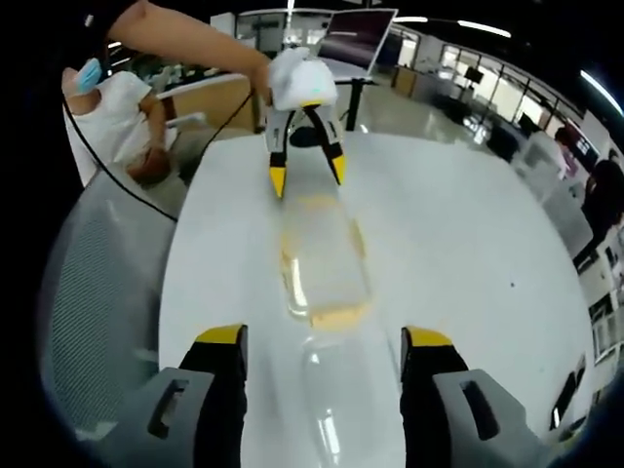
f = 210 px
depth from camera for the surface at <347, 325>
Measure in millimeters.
Approx. 226 millimeters.

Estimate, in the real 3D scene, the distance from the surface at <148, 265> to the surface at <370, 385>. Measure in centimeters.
Approx. 34.5 centimeters.

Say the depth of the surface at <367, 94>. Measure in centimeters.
Approx. 341.8 centimeters.

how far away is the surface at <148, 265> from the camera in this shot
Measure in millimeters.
Approx. 233 millimeters.

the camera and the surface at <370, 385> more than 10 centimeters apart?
Yes.

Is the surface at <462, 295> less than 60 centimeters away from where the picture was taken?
Yes.

